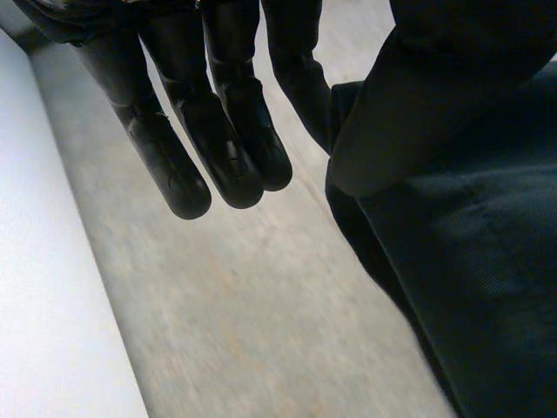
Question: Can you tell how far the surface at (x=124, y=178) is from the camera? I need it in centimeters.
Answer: 90.1

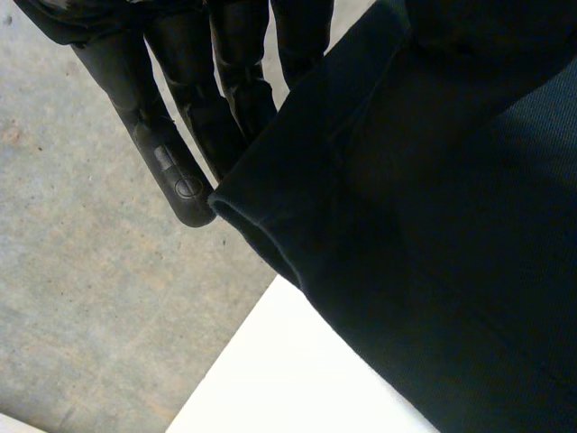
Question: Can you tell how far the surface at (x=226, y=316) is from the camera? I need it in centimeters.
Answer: 55.8

